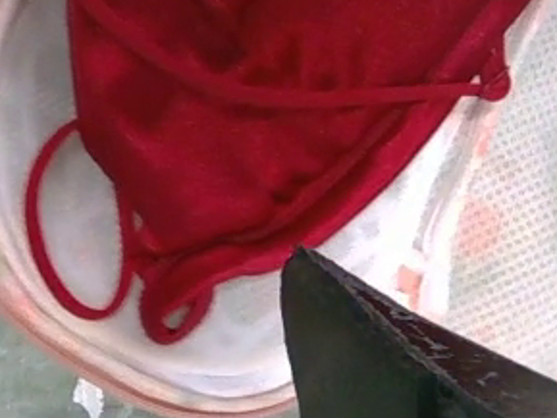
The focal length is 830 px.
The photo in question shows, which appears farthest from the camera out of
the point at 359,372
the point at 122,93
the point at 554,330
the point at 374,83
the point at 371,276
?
the point at 554,330

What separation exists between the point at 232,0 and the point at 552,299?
0.171 m

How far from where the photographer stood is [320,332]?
0.413ft

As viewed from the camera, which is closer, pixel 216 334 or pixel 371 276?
pixel 216 334

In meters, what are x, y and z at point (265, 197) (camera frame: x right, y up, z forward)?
(-0.005, 0.004, 0.253)

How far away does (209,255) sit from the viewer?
25.1 cm

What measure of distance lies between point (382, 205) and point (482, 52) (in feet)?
0.199

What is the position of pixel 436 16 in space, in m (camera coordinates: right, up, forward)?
(0.045, 0.057, 0.257)

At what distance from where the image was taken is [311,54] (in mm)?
250

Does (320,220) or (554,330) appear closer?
(320,220)

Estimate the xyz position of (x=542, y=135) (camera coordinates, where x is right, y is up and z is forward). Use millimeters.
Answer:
(91, 27, 319)

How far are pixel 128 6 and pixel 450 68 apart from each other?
0.098 metres

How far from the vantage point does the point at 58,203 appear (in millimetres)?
241

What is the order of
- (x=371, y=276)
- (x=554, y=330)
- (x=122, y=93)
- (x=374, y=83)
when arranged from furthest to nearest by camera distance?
(x=554, y=330) → (x=371, y=276) → (x=374, y=83) → (x=122, y=93)

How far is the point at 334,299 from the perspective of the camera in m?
0.121

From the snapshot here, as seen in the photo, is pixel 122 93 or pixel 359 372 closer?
pixel 359 372

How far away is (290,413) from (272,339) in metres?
0.033

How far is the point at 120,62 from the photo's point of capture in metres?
0.232

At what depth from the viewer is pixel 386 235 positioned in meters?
0.299

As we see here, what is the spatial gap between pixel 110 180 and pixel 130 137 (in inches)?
0.64

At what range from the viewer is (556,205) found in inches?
12.89

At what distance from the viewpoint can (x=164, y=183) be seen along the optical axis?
0.788 feet

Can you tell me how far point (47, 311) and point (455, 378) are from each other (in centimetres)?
17.1
